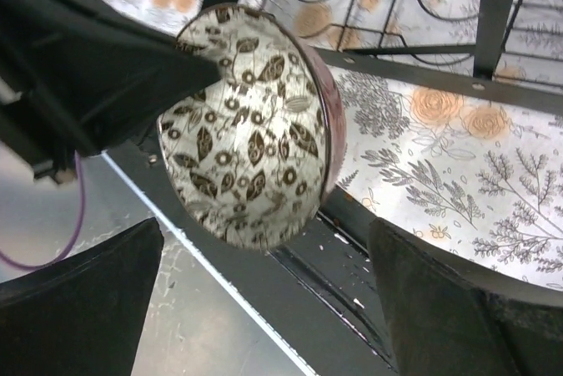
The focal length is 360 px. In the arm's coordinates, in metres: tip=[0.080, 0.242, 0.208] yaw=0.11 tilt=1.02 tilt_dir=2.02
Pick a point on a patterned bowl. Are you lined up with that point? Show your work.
Patterned bowl: at (253, 134)
Spot straight below the gripper: (293, 222)
Error right in the picture ≈ -0.040 m
Error up in the picture ≈ 0.052 m
Picture right, in the arm's axes = (cos(yaw), sin(yaw)) = (cos(0.11), sin(0.11)) = (0.994, 0.110)
Picture up, in the arm's axes = (-sin(yaw), cos(yaw)) = (-0.110, 0.994)
Move = error right × picture right + error up × picture up = -0.040 × (0.994, 0.110) + 0.052 × (-0.110, 0.994) = (-0.045, 0.047) m
Goal = tip + move = (0.080, 0.242) + (-0.045, 0.047) = (0.035, 0.289) m
Distance to move = √((-0.045)² + 0.047²) = 0.065 m
Lined up (within 0.02 m)? 0.065 ≥ 0.02, so no
